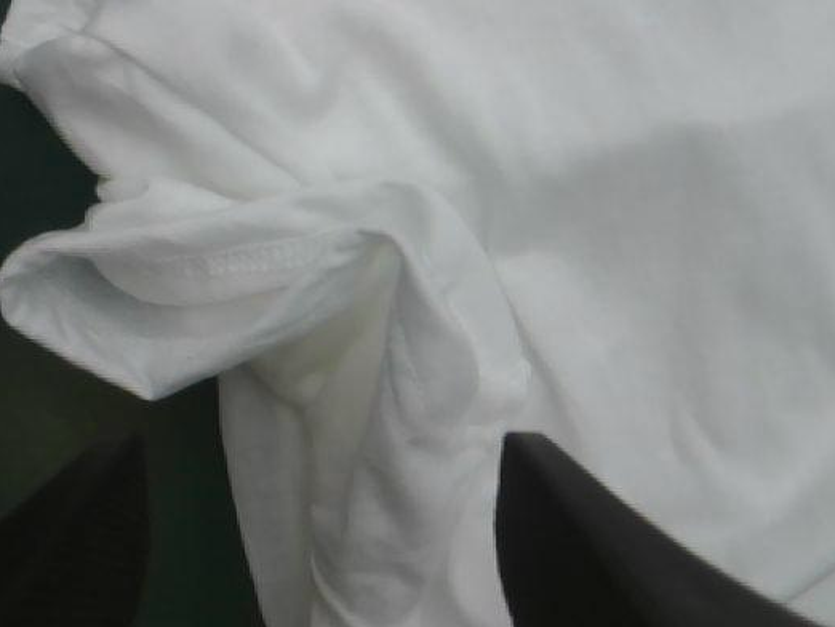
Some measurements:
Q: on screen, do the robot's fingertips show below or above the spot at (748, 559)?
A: Above.
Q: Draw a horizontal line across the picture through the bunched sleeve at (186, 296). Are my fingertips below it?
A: Yes.
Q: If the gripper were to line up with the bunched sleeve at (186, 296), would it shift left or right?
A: Left.
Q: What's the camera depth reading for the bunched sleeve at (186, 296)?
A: 8 inches.
